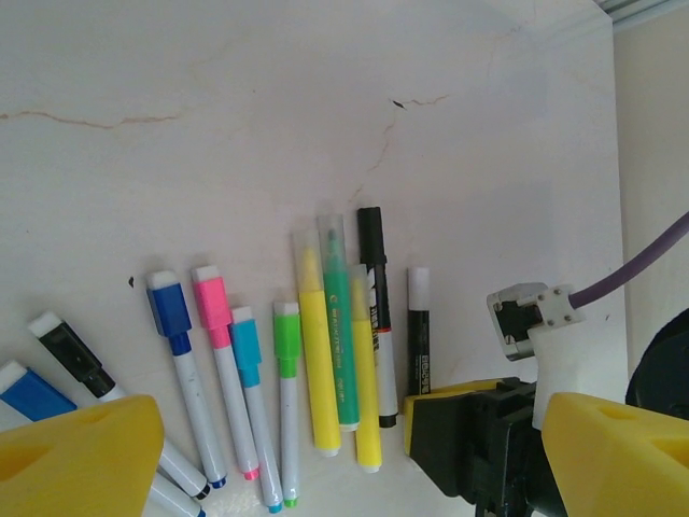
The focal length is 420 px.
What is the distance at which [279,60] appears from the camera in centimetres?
24.9

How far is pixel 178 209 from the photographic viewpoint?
20.8cm

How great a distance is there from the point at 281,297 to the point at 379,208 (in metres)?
0.09

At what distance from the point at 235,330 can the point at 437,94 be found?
251mm

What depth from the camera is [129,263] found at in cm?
19.3

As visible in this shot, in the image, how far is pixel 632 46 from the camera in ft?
2.09

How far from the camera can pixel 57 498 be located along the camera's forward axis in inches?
2.48

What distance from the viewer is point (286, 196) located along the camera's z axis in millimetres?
249

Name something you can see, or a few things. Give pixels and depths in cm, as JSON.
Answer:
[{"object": "pale table", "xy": [323, 108], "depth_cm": 26.9}]

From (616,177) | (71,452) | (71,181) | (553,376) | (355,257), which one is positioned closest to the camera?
(71,452)

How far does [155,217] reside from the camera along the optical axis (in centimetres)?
20.1

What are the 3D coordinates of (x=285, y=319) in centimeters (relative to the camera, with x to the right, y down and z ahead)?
(-3.2, 3.4, 23.2)

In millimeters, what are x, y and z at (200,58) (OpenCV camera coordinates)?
(-75, -104, 219)

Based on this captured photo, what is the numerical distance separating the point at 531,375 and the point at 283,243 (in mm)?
312

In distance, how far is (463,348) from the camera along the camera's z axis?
353 millimetres

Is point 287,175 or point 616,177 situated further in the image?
point 616,177

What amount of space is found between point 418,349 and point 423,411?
0.05 m

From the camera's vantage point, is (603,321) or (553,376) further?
(603,321)
